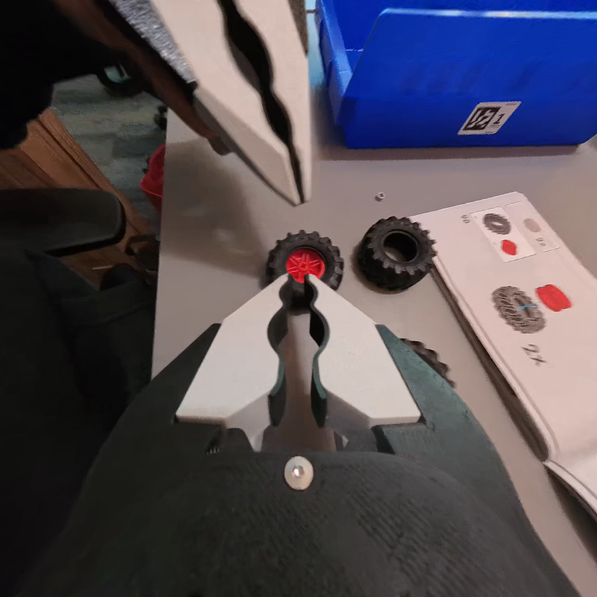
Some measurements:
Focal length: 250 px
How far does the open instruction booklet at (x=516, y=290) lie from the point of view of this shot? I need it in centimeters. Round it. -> 20 cm
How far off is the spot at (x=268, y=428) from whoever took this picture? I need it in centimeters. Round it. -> 16 cm
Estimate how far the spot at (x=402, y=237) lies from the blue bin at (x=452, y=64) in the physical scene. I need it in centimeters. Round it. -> 14 cm
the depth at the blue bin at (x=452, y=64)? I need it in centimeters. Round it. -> 19 cm
